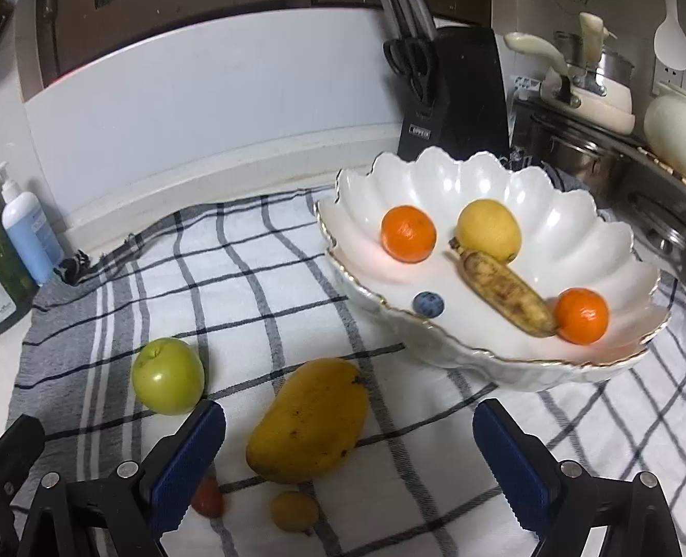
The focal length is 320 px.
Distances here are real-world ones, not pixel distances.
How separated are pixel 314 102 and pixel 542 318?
0.38 m

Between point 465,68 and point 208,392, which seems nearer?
point 208,392

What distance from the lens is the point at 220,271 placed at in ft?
0.93

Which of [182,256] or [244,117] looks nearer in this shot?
[182,256]

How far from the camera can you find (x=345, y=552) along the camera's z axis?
113 mm

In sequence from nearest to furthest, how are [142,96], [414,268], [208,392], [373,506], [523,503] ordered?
[523,503] < [373,506] < [208,392] < [414,268] < [142,96]

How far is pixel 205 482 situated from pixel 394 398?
12.2 centimetres

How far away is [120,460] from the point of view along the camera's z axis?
145 mm

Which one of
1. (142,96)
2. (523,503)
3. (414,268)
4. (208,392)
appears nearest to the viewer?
(523,503)

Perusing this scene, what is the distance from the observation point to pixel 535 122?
40.9 centimetres

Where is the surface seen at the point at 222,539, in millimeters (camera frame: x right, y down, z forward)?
(-65, 135, 116)

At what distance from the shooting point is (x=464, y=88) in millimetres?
322

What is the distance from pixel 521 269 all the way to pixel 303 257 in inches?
8.00

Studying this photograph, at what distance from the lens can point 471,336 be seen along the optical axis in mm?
206

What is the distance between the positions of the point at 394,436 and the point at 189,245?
0.29 m

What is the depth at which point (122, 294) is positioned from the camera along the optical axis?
0.27 m

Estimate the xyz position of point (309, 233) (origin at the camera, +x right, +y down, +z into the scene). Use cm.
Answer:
(-3.5, -4.6, 32.5)

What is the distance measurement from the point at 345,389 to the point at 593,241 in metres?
0.28

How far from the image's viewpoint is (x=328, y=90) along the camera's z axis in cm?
38.8

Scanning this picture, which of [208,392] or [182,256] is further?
[182,256]

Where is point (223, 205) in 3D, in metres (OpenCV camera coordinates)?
(-0.145, -0.091, 0.361)

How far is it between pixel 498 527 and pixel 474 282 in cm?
17.1

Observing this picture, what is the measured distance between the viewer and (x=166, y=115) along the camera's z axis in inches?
12.60
